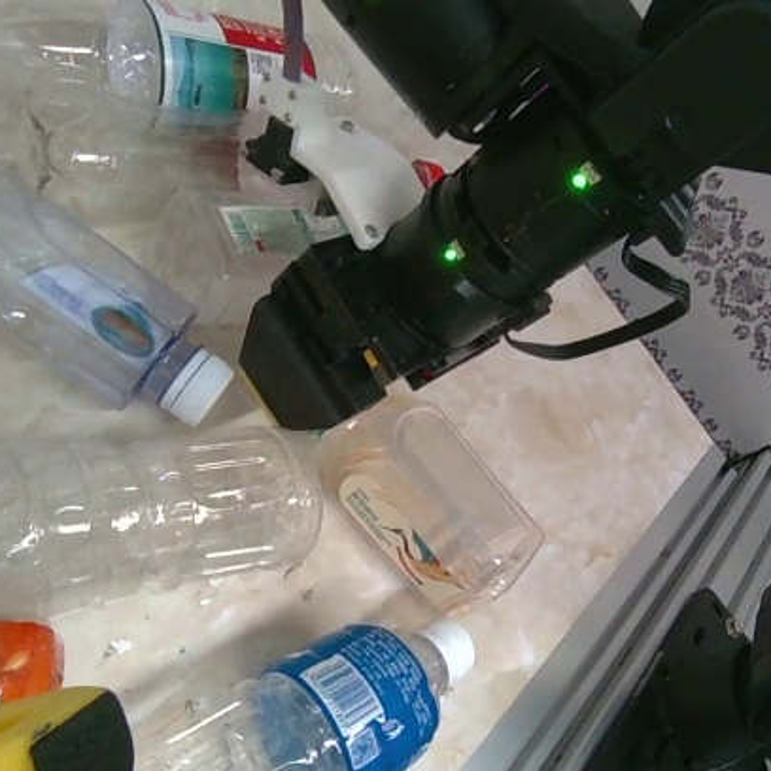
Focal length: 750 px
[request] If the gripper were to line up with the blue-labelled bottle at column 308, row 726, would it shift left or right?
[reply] left
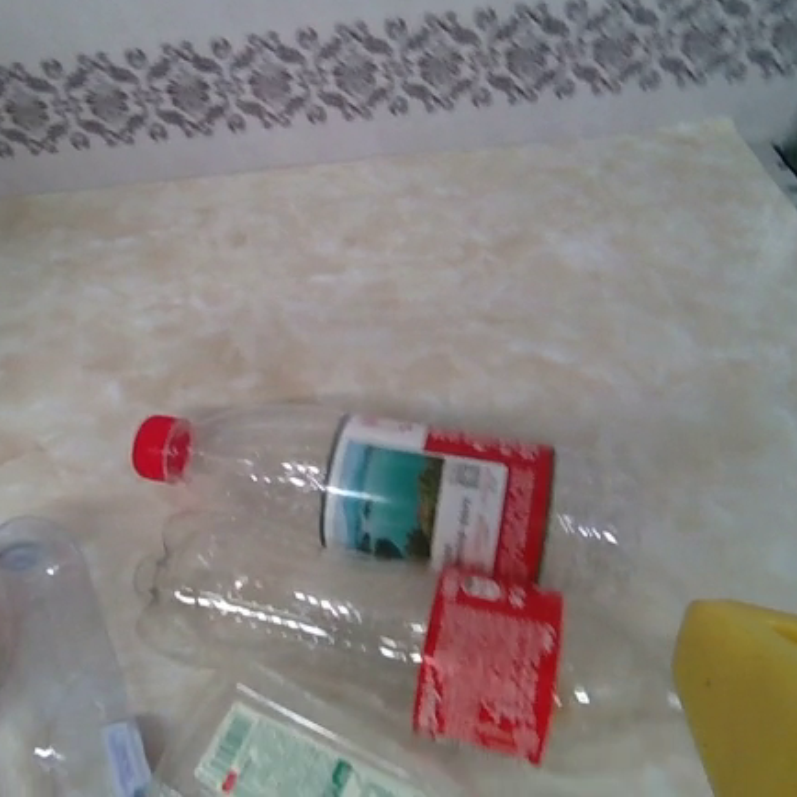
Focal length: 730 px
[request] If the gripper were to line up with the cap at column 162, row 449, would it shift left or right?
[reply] left
